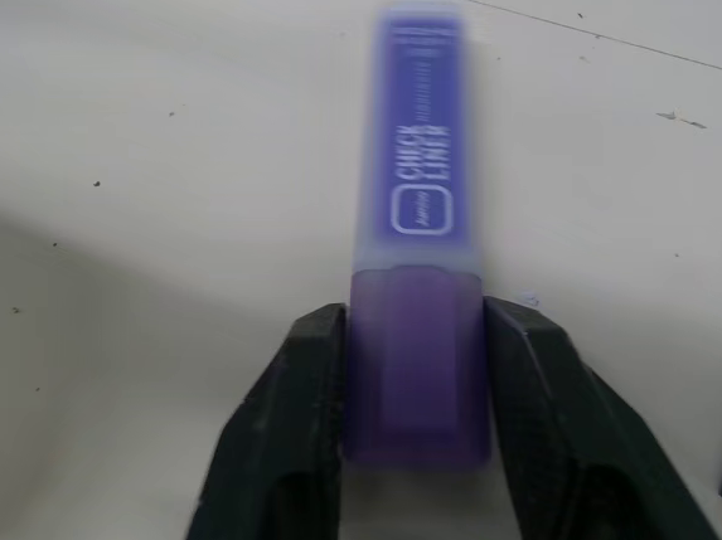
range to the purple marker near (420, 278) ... 9.1 cm
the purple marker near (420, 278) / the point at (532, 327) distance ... 2.3 cm
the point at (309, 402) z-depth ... 6.7 cm
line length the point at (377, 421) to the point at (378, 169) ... 5.5 cm
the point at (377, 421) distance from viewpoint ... 8.3 cm
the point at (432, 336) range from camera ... 8.7 cm
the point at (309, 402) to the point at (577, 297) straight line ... 7.0 cm
